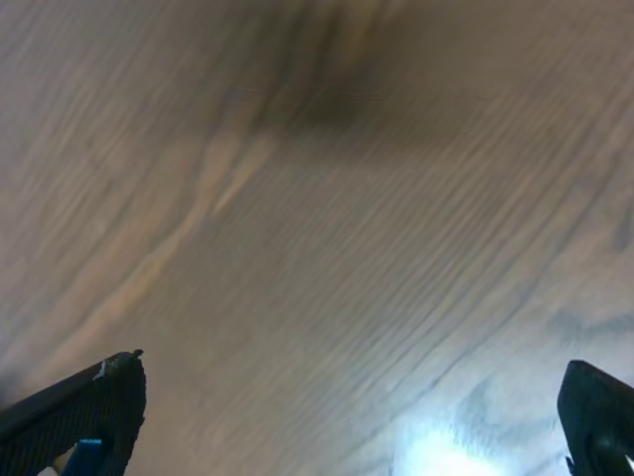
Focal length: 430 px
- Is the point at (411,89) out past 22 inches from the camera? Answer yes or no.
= no
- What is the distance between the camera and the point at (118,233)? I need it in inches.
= 11.5
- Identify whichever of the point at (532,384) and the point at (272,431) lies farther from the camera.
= point at (272,431)
